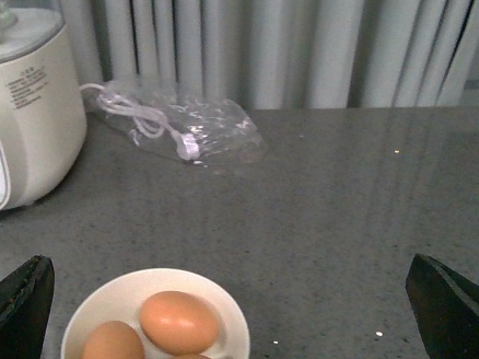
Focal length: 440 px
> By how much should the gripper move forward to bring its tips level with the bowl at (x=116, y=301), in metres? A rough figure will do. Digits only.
0.15
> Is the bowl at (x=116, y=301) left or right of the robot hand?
left
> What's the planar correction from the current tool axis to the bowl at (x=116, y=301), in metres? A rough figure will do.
left by 0.06, down by 0.17
